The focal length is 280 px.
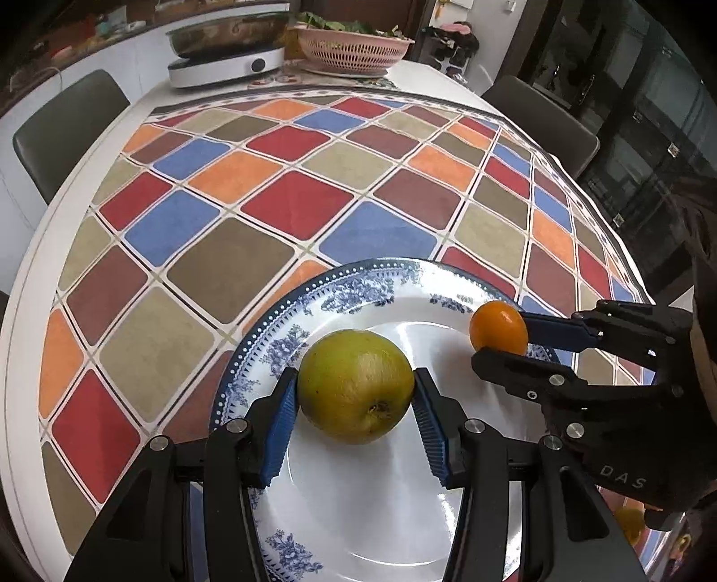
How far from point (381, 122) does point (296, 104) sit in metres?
0.126

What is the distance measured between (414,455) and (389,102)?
1.521 feet

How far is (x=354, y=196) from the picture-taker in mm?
216

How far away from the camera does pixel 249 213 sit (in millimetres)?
191

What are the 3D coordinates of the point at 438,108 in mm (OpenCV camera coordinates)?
(147, -350, 385)

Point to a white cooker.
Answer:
(228,69)

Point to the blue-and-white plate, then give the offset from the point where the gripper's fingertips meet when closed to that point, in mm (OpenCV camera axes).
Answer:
[358,501], offset (2, 62, -20)

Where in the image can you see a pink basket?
(353,51)

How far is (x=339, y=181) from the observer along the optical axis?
0.734 ft

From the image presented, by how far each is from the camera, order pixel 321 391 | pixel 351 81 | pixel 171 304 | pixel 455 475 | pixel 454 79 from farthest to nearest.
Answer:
pixel 454 79 → pixel 351 81 → pixel 171 304 → pixel 321 391 → pixel 455 475

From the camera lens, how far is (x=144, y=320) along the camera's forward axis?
0.138 m

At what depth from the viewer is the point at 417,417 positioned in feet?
0.340

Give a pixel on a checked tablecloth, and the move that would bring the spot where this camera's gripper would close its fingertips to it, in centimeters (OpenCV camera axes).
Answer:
(223, 268), offset (-8.6, -5.8, 3.5)

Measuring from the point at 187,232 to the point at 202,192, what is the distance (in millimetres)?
48

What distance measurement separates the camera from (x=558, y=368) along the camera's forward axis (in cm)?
9.2

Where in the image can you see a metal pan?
[223, 35]

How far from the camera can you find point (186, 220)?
181 millimetres

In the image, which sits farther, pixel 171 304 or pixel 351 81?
pixel 351 81

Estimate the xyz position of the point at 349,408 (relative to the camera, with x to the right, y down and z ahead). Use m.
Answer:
(-0.002, 0.036, 0.090)

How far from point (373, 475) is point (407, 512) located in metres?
0.029

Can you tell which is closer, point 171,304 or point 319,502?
point 319,502

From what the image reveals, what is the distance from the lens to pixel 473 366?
0.436ft
